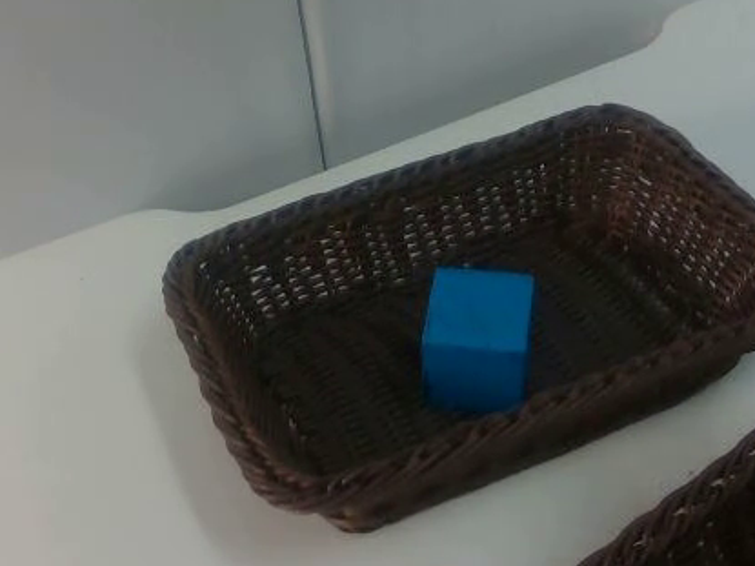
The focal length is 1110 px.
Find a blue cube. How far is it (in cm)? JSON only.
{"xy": [475, 346], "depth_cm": 51.8}
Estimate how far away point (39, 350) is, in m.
0.629
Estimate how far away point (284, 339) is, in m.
0.600
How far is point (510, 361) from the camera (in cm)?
52.1
